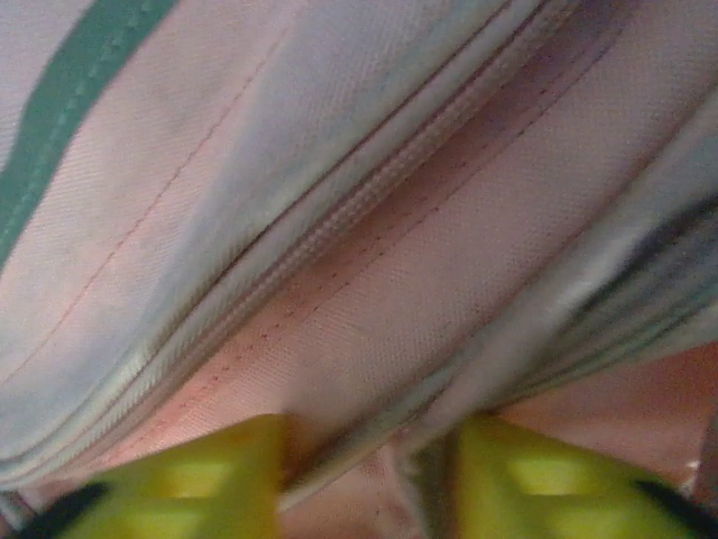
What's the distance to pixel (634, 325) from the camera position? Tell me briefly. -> Relative to the camera, pixel (634, 325) sits at a depth of 3 inches.
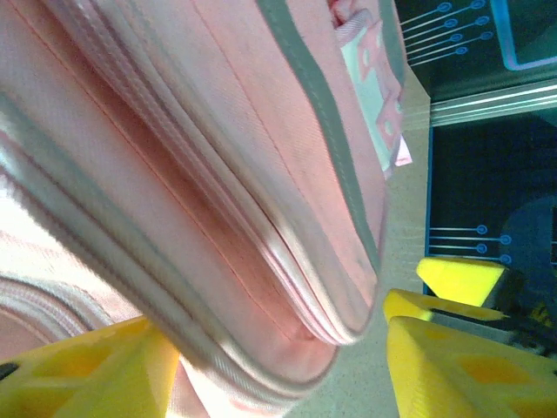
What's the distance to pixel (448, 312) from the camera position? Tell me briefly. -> Relative to the camera, pixel (448, 312) sits at a depth of 7 inches.
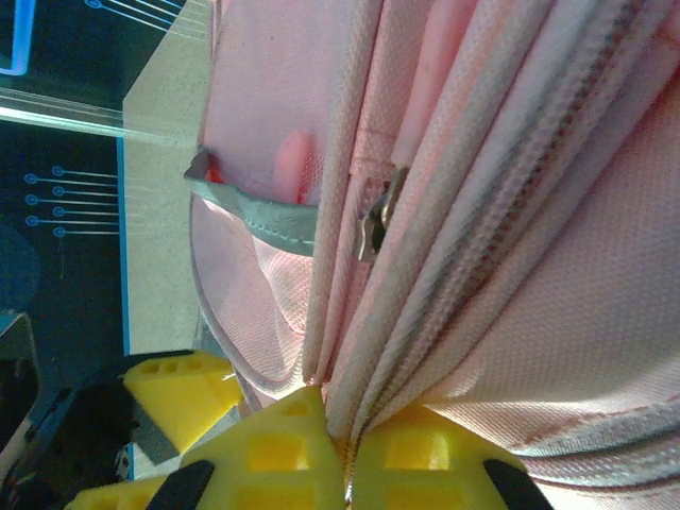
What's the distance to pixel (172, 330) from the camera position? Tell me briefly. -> Relative to the camera, pixel (172, 330) sits at a depth of 21 inches.
